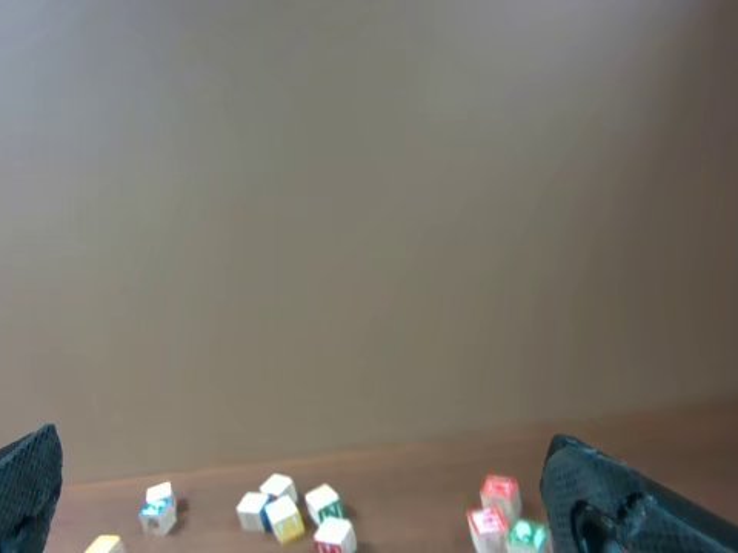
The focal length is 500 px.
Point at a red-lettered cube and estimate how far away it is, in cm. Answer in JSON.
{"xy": [500, 489], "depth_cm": 49.9}
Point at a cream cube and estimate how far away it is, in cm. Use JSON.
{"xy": [335, 532], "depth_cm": 49.9}
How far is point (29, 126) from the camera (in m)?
0.656
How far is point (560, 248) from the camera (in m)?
0.595
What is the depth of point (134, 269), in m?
0.686
